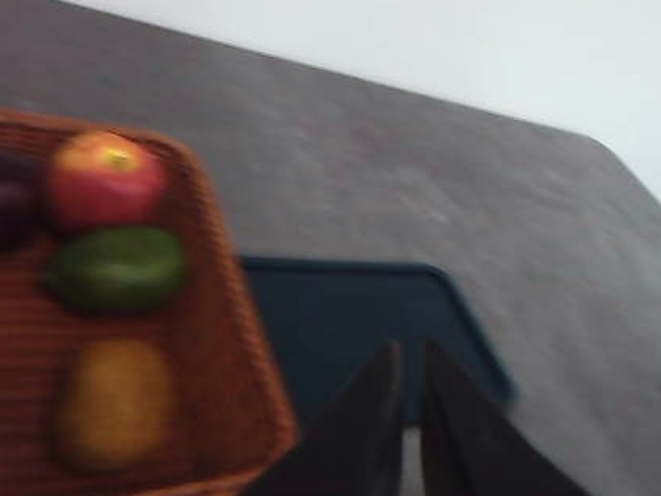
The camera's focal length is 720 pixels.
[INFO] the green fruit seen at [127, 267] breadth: 51 mm.
